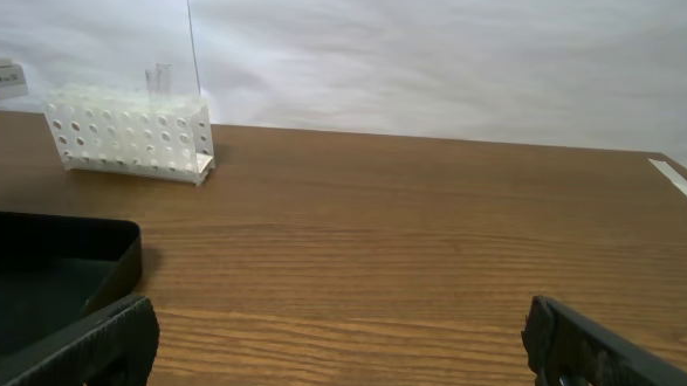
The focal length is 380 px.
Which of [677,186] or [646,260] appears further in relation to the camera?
[677,186]

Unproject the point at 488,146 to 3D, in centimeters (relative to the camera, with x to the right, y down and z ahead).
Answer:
(23.8, -7.6, 63.3)

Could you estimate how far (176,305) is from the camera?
0.31 metres

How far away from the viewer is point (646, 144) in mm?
658

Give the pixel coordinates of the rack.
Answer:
(131, 135)

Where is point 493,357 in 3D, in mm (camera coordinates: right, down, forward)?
(114, 126, 289)

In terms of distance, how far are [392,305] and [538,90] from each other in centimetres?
46.4

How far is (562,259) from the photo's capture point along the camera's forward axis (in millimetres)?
399

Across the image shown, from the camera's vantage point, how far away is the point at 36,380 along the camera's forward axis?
6.3 cm

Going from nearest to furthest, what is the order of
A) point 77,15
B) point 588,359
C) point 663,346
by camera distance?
1. point 588,359
2. point 663,346
3. point 77,15

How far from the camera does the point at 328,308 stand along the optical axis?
1.044ft

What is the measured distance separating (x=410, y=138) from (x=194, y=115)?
0.34m

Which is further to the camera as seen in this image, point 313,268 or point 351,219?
point 351,219

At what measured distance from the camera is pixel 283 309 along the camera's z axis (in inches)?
12.33

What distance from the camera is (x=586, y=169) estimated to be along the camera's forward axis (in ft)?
1.94

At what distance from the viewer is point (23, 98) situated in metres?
0.61

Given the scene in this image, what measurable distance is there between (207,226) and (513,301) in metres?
0.31

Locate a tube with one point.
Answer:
[152,77]

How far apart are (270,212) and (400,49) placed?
1.053 feet
